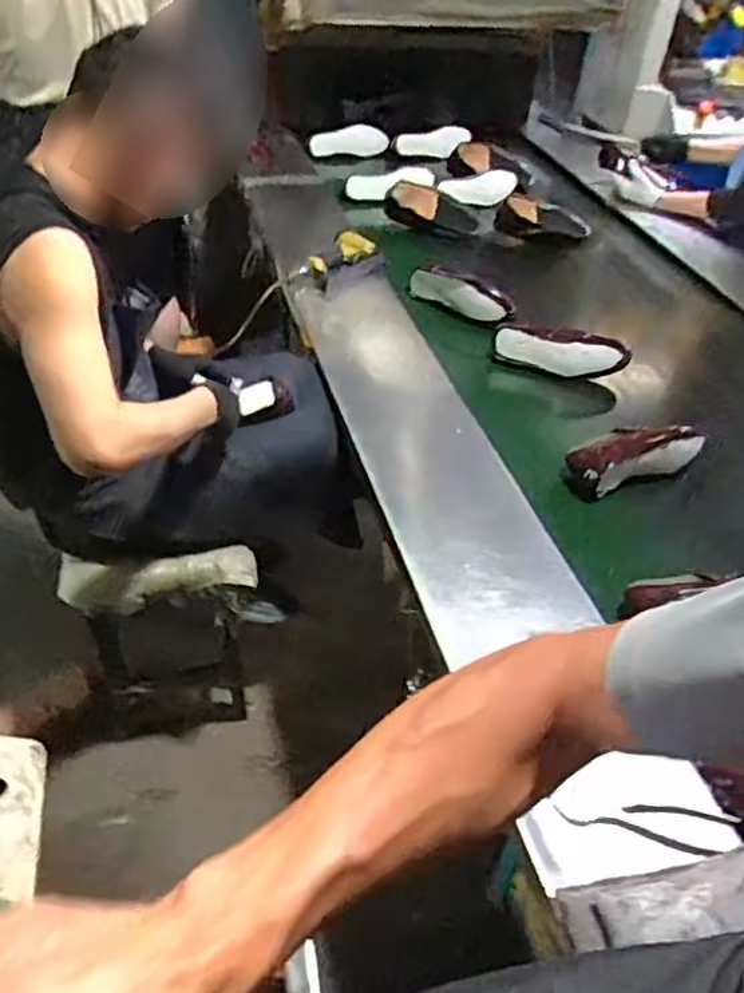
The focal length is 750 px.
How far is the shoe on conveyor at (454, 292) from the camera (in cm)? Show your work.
Endpoints: (411, 274), (512, 315)
True size ≈ 23.4 cm
Apparent size = √((512 − 411)² + (315 − 274)²) = 109 px
Depth = focal length × true size ÷ apparent size = 750 × 23.4 ÷ 109 = 161.0 cm
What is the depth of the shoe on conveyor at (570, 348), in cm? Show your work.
Endpoints: (492, 343), (631, 360)
True size ≈ 27.3 cm
Apparent size = √((631 − 492)² + (360 − 343)²) = 140 px
Depth = focal length × true size ÷ apparent size = 750 × 27.3 ÷ 140 = 146.2 cm
